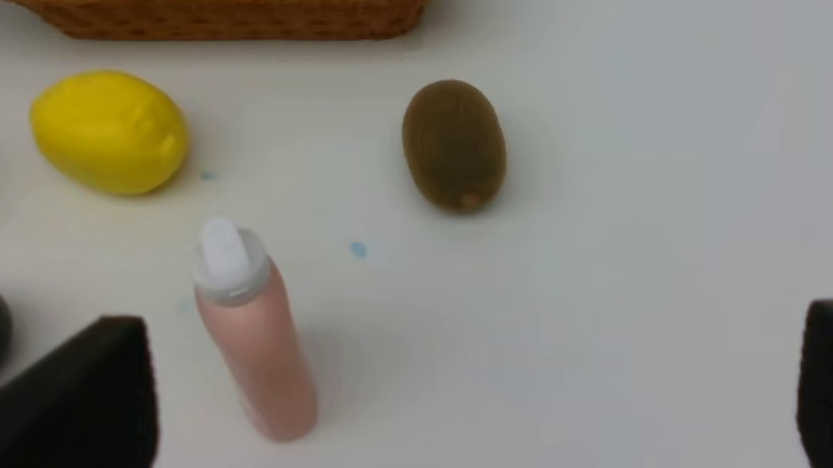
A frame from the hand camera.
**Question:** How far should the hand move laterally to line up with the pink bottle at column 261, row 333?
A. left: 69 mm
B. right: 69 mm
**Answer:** A

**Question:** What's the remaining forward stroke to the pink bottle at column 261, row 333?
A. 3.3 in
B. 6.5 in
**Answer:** B

